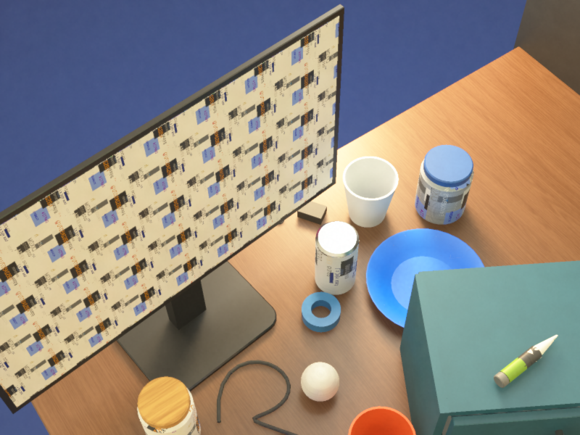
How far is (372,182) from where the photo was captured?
4.717 feet

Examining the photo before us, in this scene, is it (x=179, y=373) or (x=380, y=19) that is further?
(x=380, y=19)

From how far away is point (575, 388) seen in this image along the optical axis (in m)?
1.028

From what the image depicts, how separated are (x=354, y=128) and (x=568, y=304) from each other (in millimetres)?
1658

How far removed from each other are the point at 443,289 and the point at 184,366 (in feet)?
1.383

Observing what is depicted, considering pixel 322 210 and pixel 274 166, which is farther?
pixel 322 210

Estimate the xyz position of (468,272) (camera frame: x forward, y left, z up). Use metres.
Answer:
(1.123, -0.237, -0.074)

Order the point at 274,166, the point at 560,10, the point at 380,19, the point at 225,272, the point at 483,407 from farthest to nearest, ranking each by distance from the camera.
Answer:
the point at 380,19 > the point at 560,10 > the point at 225,272 > the point at 274,166 > the point at 483,407

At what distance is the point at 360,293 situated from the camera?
1362 mm

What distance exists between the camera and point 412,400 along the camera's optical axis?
3.995 ft

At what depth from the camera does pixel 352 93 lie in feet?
9.137

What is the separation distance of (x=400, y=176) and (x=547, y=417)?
0.582 m

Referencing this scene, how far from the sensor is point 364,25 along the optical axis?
2.970 meters

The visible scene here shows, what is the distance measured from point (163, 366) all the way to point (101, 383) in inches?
3.82

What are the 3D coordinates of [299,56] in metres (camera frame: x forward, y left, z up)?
(1.045, -0.011, 0.199)

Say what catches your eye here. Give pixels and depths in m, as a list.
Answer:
- can [336, 257]: 1.264 m
- ball [320, 381]: 1.218 m

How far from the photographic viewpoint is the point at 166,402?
1.130m

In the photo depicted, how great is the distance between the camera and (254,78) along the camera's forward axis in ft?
3.320
